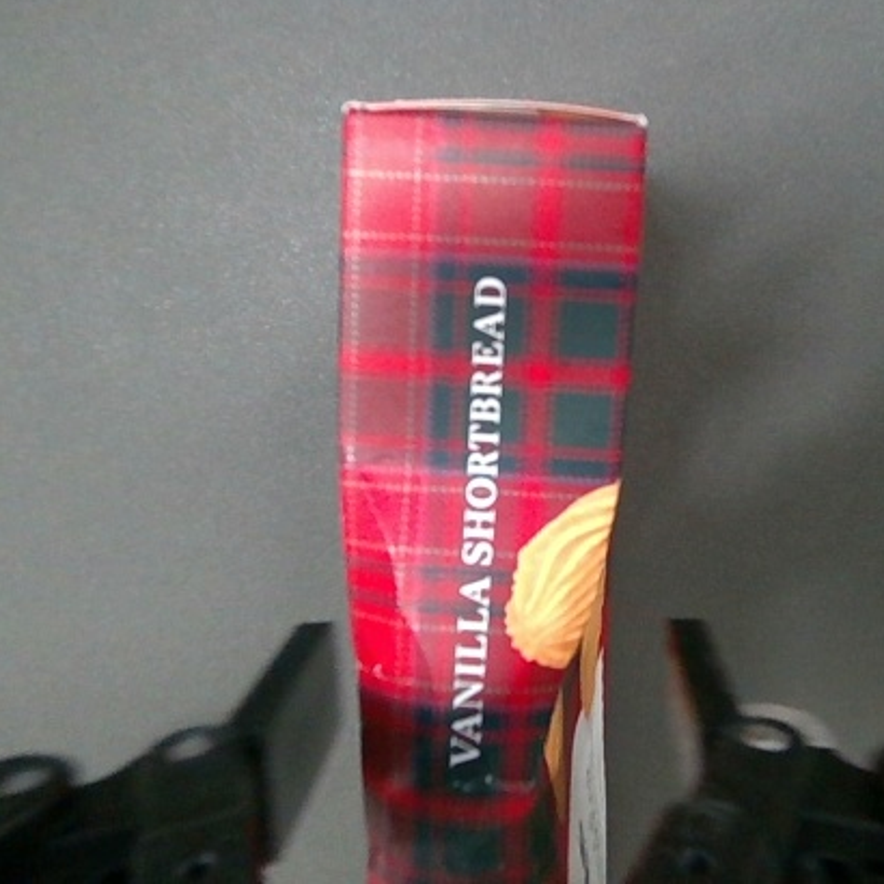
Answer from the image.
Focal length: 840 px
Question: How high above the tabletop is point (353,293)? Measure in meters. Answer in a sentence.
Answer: It's 0.105 m up.

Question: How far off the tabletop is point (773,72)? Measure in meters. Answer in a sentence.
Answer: Its height is 0.000 m.

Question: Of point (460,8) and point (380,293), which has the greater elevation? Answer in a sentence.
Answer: It's point (380,293).

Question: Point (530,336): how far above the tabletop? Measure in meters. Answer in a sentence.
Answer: It's 0.104 m up.

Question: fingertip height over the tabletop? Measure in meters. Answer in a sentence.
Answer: The drop is 0.056 m.

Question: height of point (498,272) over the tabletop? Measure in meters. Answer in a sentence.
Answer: It's 0.104 m up.

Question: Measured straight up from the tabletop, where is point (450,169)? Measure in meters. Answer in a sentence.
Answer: Its height is 0.105 m.

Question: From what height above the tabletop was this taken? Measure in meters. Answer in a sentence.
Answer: The camera is at 0.210 m.

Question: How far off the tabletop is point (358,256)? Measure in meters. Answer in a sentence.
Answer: Its height is 0.105 m.

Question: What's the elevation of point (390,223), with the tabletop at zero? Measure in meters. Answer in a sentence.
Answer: It's 0.105 m up.

